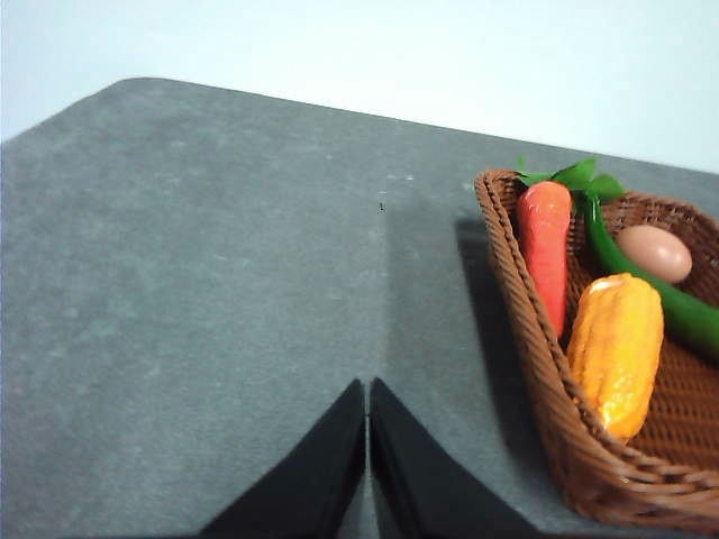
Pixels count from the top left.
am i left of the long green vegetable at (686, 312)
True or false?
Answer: true
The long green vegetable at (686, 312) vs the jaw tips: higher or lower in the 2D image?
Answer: higher
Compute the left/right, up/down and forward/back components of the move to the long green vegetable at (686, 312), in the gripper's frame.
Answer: right 0.208 meters; down 0.073 meters; forward 0.201 meters
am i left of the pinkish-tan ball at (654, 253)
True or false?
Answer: true
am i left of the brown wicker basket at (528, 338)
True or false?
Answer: true
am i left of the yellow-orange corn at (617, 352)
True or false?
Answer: true
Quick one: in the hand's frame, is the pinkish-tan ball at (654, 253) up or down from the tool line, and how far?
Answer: down 0.053 meters
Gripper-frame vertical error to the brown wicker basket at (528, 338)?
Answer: down 0.047 meters
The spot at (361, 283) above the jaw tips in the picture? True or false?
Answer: true
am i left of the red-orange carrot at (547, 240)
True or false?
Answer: true
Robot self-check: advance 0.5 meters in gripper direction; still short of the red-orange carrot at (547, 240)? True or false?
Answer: false
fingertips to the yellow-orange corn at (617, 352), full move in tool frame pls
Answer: right 0.124 meters; down 0.057 meters; forward 0.121 meters
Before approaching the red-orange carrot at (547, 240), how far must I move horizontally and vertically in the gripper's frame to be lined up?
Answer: right 0.124 meters; down 0.035 meters
